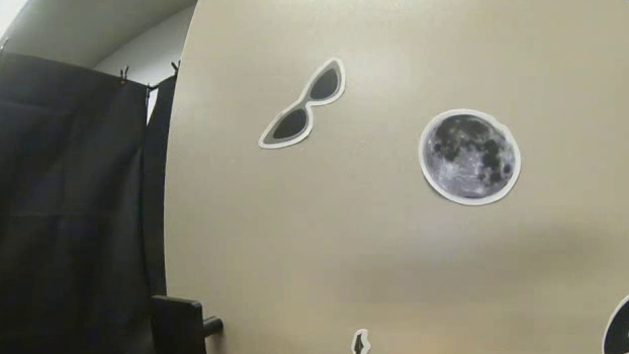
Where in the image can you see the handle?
(178, 341)

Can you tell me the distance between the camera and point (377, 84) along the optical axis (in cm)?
13.2

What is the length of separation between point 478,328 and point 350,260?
58 mm

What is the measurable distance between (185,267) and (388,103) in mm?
143

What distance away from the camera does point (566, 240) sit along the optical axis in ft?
0.27

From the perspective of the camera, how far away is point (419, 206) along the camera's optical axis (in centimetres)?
11.3

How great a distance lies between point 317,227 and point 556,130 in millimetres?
104

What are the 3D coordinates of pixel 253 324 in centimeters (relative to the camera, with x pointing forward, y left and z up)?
(13.6, 2.9, -7.8)

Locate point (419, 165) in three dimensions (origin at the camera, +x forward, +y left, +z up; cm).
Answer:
(11.6, -3.9, 0.6)

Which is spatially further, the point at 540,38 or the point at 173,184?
the point at 173,184

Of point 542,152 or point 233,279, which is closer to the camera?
point 542,152

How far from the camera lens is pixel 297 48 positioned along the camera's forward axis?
159 mm

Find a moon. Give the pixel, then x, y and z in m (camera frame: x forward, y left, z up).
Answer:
(469, 156), at (0.107, -0.055, 0.011)

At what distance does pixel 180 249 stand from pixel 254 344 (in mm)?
76

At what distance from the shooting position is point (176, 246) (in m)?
0.17

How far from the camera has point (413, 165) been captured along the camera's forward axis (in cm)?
11.8

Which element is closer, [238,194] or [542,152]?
[542,152]

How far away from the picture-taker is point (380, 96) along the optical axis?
0.13 m

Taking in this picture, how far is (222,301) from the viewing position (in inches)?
5.79
